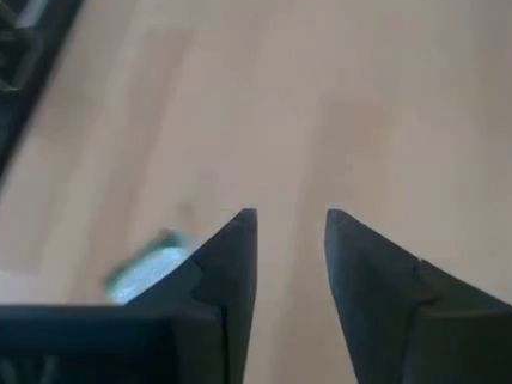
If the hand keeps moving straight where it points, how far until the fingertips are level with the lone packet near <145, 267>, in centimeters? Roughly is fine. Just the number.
8
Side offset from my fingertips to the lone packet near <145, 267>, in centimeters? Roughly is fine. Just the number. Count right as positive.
-7
